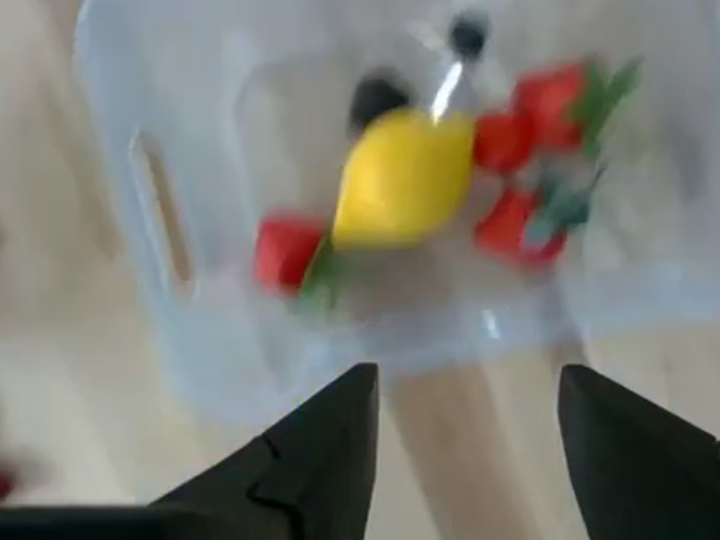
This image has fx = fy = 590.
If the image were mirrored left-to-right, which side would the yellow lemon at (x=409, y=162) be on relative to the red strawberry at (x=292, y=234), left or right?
Left

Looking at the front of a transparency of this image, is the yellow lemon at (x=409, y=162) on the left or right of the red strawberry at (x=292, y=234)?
Right

